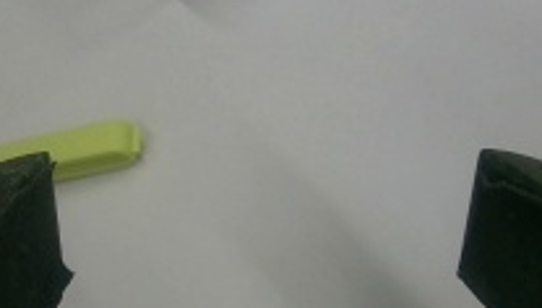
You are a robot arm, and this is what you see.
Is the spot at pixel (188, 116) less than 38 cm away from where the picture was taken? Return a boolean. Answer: True
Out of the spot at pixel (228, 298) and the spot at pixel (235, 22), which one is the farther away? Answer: spot at pixel (235, 22)
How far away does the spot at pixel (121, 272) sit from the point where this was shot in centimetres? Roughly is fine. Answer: 16
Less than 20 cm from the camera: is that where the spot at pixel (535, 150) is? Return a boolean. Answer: True
